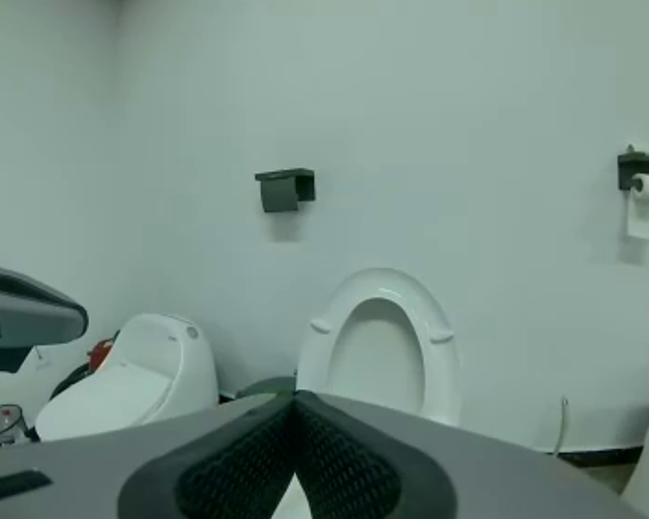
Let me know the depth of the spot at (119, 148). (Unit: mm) 1255 mm
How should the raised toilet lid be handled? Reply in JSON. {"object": "raised toilet lid", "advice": "Hold it by the edge and lower it slowly so it doesn't slam."}
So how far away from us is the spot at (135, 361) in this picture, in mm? 865 mm
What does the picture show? A gripper with dark textured fingers faces a white toilet with its lid up, with a second white fixture to the left and paper holders on a pale wall.
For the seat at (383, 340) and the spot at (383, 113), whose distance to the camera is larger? the spot at (383, 113)
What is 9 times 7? It's 63
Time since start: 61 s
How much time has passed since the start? 61 seconds
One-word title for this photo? Bathroom
